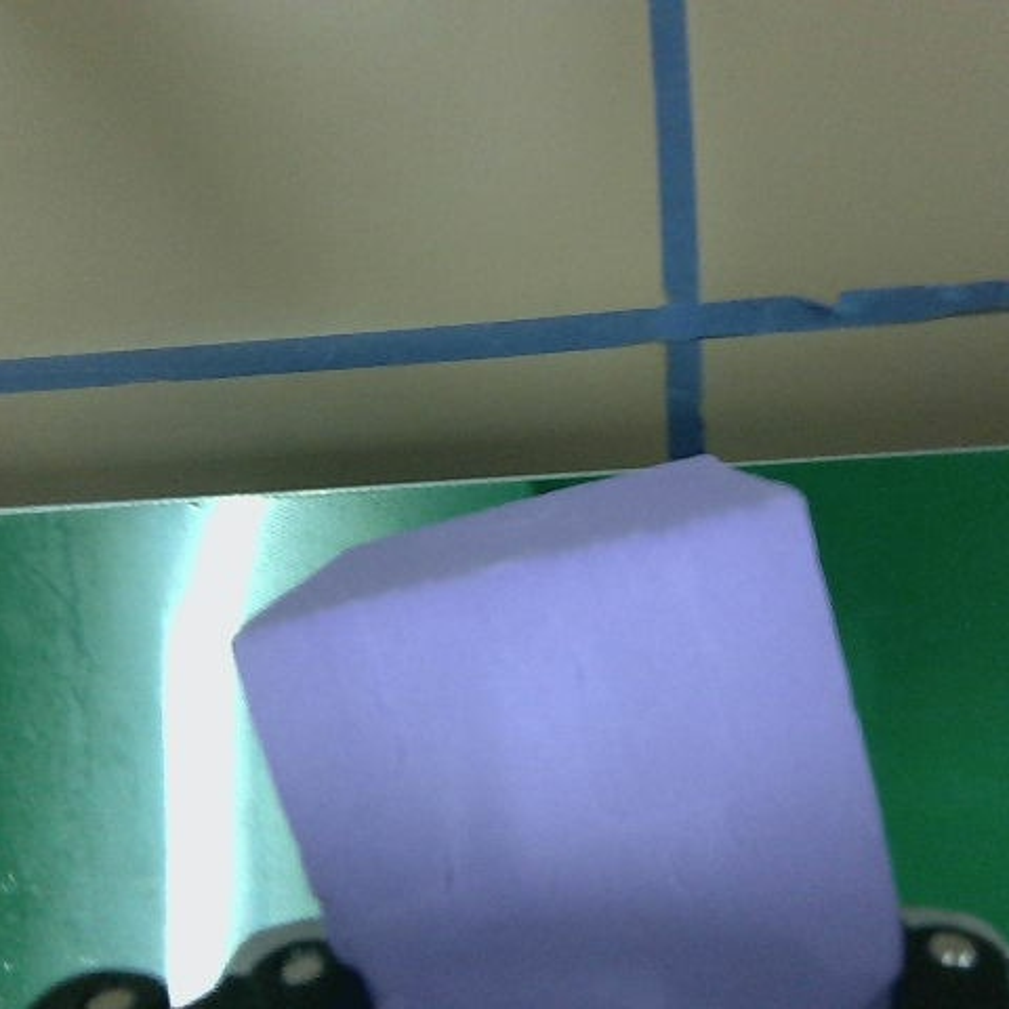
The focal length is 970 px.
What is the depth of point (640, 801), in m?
0.12
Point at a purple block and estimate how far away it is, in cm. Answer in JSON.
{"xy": [556, 719], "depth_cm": 11.5}
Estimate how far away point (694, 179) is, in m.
0.27
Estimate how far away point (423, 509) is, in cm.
20.4
